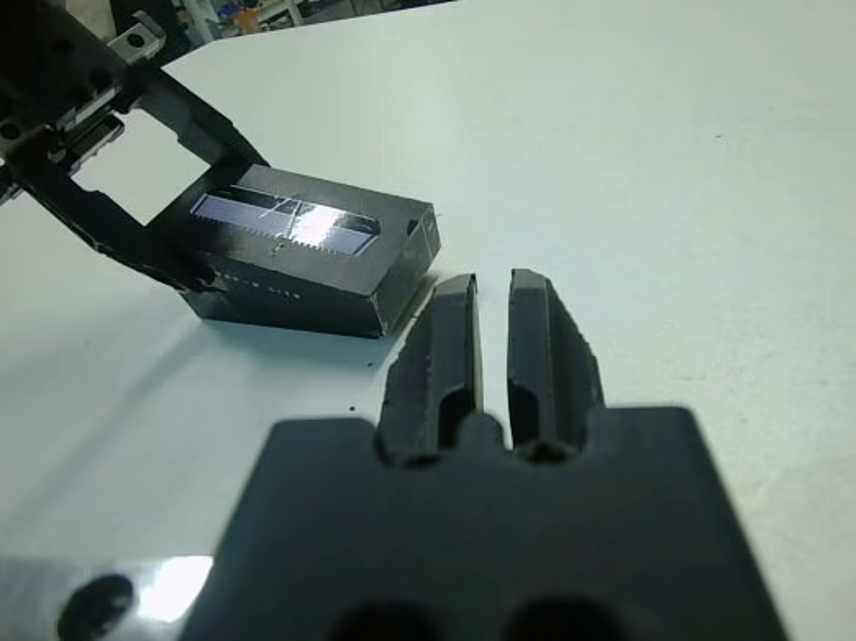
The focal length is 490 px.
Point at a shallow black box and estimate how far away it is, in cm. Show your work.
Location: (307, 253)
Edge pixels: (158, 233), (430, 265)
Apparent span = √((430 - 158)² + (265 - 233)²) = 274 px
Physical span ≈ 11.9 cm
Depth = focal length × physical span / apparent span = 490 × 11.9 / 274 = 21.3 cm
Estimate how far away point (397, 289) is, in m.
0.20
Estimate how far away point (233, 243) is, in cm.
20.7
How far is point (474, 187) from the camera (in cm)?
28.1
